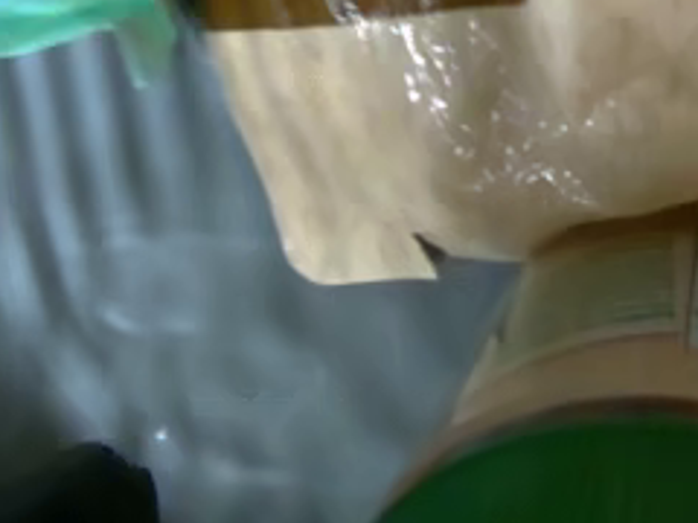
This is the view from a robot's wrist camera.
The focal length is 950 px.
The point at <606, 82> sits 9.6 cm from the camera.
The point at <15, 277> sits 18.0 cm from the camera.
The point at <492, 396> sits 9.1 cm from the camera.
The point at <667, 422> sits 7.4 cm from the camera.
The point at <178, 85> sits 15.4 cm from the camera.
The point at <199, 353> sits 17.4 cm from the camera.
